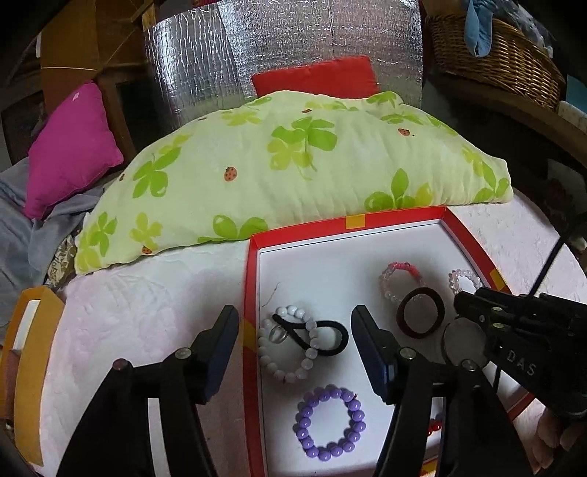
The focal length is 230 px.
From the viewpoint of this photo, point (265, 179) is 26.9 centimeters away.
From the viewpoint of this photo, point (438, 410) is 11.9 centimeters away.
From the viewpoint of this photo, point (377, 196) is 27.4 centimeters away.
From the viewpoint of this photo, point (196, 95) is 63.1 centimeters away.
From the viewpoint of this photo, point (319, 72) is 56.0 centimeters away.
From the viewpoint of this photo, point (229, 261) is 28.2 centimeters away.
